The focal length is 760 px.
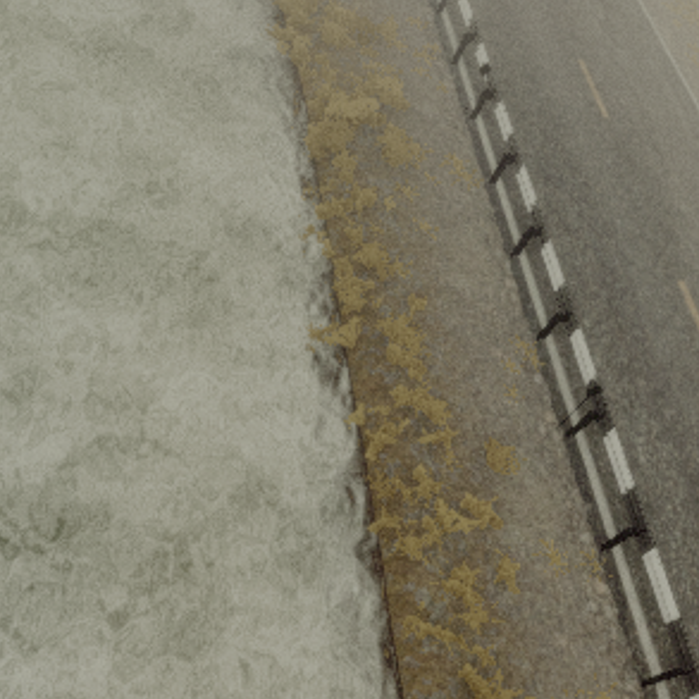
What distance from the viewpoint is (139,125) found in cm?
1503

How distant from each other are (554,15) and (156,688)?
19159mm

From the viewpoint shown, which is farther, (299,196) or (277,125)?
(277,125)

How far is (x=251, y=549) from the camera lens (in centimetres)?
1083

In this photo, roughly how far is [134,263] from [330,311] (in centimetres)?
338

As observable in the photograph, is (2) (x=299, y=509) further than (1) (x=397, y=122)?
No

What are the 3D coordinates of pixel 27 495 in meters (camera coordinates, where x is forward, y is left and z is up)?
(10.50, 4.29, -1.97)

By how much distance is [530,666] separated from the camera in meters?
10.4

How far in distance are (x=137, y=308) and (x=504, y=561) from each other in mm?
7027

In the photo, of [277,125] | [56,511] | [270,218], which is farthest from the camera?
[277,125]

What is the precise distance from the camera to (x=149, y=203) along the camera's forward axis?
14.0 meters

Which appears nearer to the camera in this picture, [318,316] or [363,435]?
[363,435]

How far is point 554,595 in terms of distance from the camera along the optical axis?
11088 millimetres

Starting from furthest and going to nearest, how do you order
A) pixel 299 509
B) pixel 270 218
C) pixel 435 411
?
pixel 270 218, pixel 435 411, pixel 299 509

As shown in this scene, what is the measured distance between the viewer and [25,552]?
10.1 meters

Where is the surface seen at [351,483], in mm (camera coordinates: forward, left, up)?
(11596, -67, -2044)

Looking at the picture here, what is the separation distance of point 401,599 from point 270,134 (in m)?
9.67

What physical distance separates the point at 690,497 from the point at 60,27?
49.5 ft

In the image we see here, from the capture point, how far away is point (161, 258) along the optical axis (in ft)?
43.9

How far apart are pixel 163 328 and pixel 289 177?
4362mm

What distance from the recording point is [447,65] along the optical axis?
18.3 meters

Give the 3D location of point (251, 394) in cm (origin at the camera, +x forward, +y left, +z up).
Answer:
(1225, 152, -73)

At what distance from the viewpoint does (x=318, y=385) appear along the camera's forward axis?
41.3 ft
